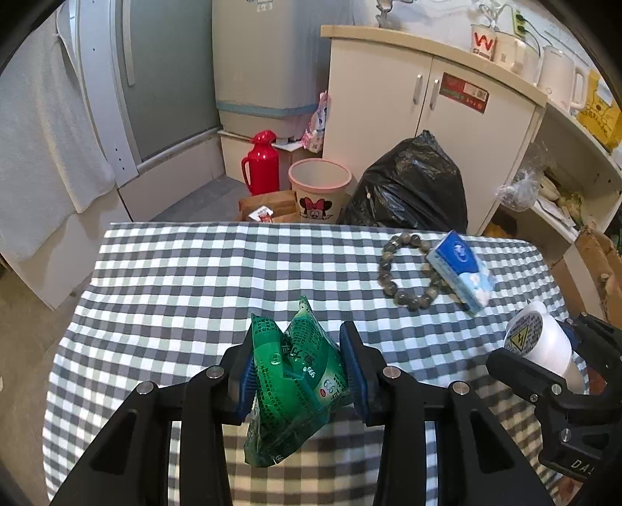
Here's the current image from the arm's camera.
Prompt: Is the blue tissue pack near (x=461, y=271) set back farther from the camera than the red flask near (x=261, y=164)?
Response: No

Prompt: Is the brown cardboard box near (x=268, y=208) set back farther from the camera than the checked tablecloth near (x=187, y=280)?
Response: Yes

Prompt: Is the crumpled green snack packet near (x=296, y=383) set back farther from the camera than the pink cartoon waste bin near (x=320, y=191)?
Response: No

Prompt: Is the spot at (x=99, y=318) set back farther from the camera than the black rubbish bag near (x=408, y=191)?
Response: No

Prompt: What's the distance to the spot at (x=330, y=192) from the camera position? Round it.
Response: I'd estimate 79 cm.

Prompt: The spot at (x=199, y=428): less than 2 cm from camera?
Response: No

